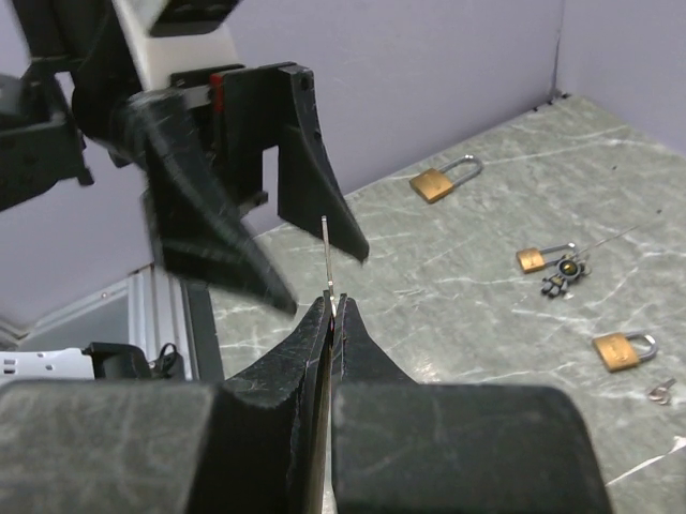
need width of the padlock at <617, 353>
Measure in centimetres.
=> 3.5
Figure out the length of the padlock at <617, 353>. Measure in centimetres.
=> 6.4
